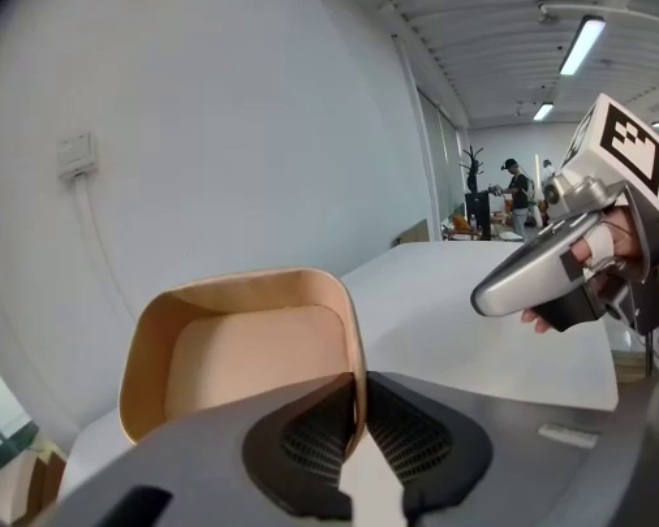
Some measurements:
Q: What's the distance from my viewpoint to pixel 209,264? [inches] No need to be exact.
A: 17 inches
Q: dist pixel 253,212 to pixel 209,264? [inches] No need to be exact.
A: 7 inches
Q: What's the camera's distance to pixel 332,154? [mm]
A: 705 millimetres
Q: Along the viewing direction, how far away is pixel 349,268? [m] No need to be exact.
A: 0.78 metres
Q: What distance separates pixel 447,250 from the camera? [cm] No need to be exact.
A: 56 centimetres
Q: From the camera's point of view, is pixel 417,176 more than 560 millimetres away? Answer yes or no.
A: yes
